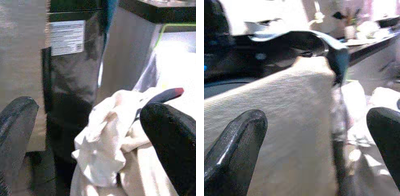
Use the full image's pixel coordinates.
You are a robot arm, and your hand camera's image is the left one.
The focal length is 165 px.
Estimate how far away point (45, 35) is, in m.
0.224
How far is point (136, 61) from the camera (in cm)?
57.2
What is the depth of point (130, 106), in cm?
20.1
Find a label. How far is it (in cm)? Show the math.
Pixel: (66, 37)
Edges: (66, 21), (68, 54)
Size in pixels = sqrt((68 - 66)**2 + (54 - 21)**2) = 33 px
Actual size ~ 4.7 cm
Depth = focal length * actual size / size in pixels = 165 * 4.7 / 33 = 23.5 cm
